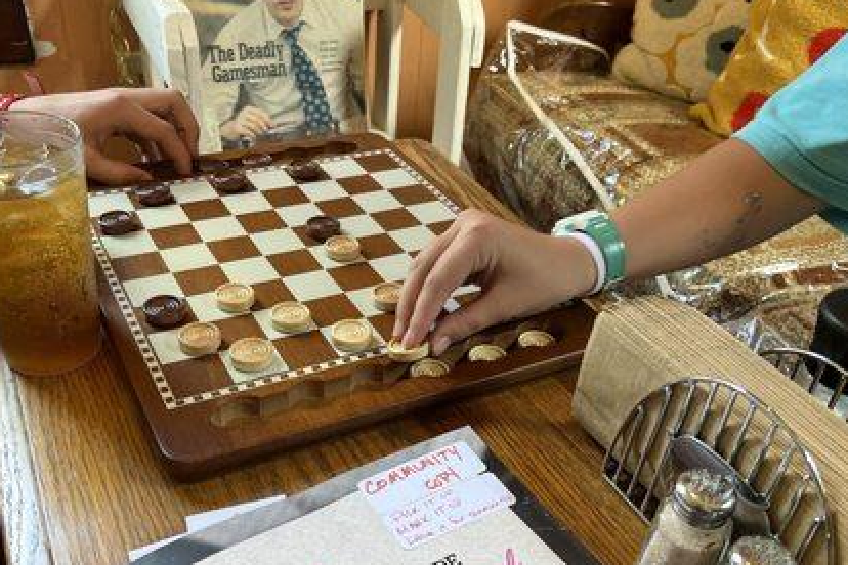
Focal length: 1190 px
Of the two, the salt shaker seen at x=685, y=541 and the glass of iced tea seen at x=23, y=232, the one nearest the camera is the salt shaker.
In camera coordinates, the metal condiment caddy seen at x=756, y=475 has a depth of 652 mm.
